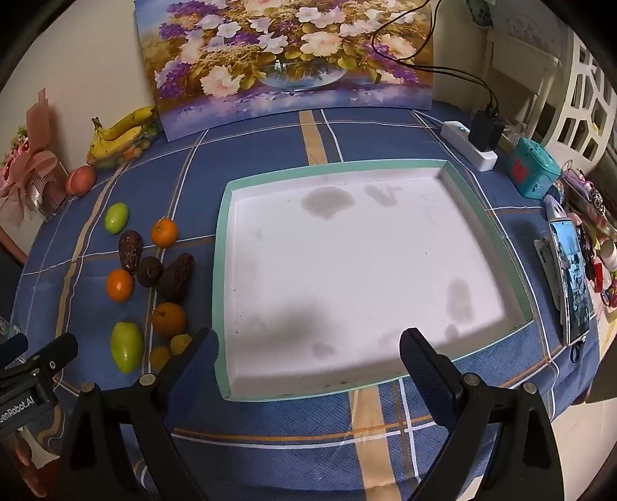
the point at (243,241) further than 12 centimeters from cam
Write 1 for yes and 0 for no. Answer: 1
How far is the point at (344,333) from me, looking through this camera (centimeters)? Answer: 19.2 centimeters
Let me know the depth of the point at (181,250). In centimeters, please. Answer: 25.1 centimeters
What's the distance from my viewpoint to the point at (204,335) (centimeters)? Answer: 9.5 centimeters
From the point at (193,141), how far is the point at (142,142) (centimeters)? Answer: 15.1 centimeters
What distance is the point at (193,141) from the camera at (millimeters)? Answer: 381 millimeters
